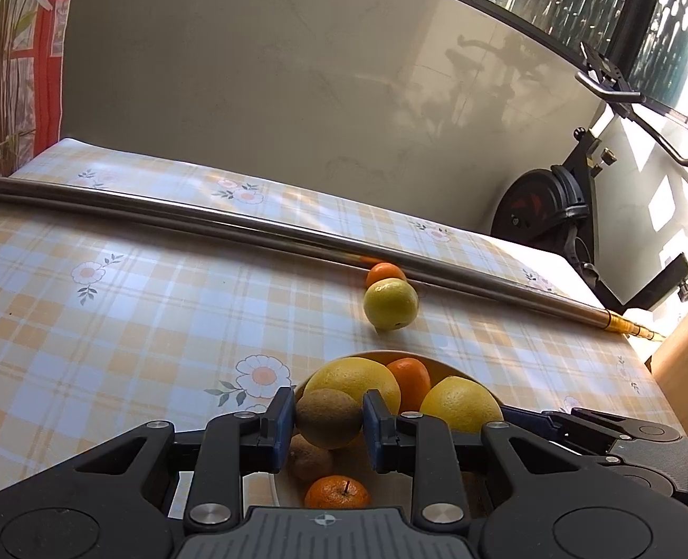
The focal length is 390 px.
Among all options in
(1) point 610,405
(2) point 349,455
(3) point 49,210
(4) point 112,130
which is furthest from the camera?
(4) point 112,130

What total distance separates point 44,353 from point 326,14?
137.1cm

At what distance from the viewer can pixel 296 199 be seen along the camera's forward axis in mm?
513

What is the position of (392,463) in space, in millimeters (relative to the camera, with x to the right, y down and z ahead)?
(14, 50, 100)

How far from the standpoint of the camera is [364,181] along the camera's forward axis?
155.4cm

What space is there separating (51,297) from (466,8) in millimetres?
1527

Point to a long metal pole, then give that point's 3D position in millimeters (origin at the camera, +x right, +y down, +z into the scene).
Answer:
[228,221], at (-112, -58, 372)

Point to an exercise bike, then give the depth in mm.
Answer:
[565,200], 1165 mm

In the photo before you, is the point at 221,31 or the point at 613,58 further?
the point at 613,58

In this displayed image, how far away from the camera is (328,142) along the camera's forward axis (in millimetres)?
1450

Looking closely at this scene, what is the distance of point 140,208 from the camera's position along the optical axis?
349 mm

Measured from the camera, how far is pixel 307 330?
0.322 meters

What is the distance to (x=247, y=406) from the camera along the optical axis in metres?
0.245

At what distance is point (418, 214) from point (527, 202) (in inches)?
18.92

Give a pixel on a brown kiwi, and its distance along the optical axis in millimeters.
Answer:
(328,419), 129 millimeters

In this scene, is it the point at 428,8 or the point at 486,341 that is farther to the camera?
the point at 428,8

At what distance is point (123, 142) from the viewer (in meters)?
1.333

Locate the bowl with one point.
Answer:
(460, 371)

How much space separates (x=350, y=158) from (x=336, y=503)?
4.710 feet

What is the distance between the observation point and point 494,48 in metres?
1.252

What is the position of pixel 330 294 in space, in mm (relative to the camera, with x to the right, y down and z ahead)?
(-13, 14, 370)
